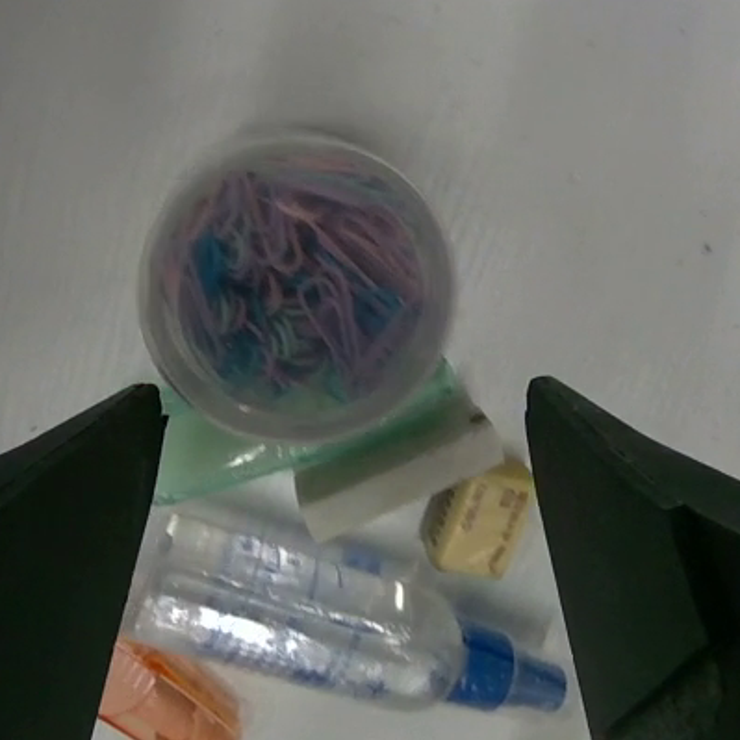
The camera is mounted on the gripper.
With respect to the gripper, is the blue cap at (488, 668) located on the left or on the right? Use a full sentence. -> To center on the blue cap at (488, 668), the arm must translate right.
What distance is the grey-white eraser at (394, 475) from the camera at? Give it in centimeters. Use a full sentence. -> From the viewpoint of this photo, the grey-white eraser at (394, 475) is 18.7 centimeters away.
How far left or right should I steer the arm to line up with the beige eraser at (481, 522)? Give it in centimeters. Use a full sentence. -> Relative to the jaws, the side-to-side position of the beige eraser at (481, 522) is 3.6 centimeters right.
